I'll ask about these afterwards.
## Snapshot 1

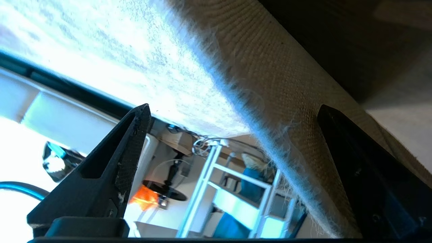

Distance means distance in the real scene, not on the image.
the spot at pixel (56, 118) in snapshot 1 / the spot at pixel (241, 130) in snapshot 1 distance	1.22 m
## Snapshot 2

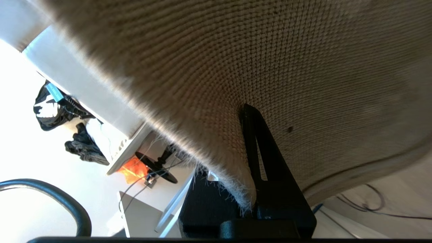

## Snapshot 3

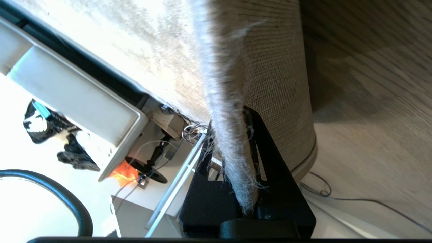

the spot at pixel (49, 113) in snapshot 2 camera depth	1.63 m
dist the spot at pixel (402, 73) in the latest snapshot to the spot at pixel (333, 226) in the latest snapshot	2.42 m
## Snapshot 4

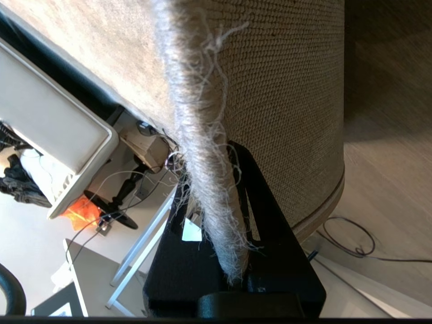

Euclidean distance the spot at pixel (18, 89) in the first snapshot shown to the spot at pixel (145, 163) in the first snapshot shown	0.90 m
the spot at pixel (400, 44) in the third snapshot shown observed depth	0.19 m
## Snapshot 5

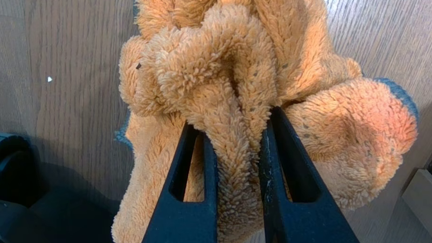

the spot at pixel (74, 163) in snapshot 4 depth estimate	1.33 m
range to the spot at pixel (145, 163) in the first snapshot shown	1.60 m
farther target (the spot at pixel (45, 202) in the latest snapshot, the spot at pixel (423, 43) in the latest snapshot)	the spot at pixel (45, 202) in the latest snapshot
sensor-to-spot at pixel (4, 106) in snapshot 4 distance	1.23 m
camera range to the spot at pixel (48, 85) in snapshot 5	0.41 m
